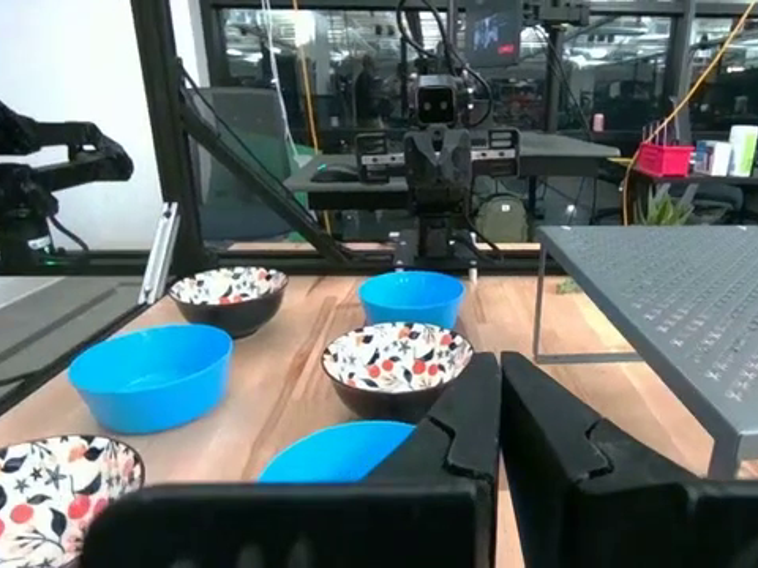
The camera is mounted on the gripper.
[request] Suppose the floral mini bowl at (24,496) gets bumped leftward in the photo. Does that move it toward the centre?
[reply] no
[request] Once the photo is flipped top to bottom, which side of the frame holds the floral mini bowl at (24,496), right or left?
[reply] left
